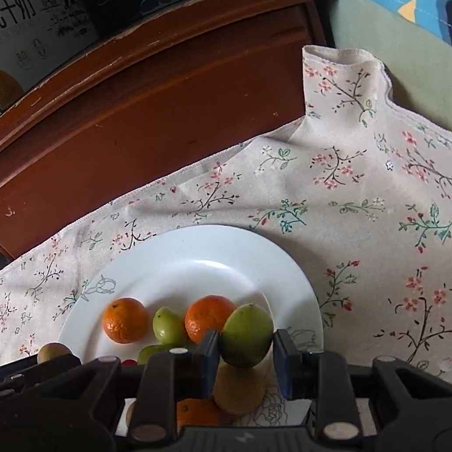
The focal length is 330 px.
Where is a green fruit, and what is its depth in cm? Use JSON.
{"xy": [247, 332], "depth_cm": 13.7}
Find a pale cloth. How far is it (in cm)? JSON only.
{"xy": [432, 256], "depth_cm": 19.3}
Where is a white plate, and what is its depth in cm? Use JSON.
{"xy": [179, 267], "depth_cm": 25.3}
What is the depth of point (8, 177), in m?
0.276
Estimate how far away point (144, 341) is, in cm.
22.1
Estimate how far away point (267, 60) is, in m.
0.255
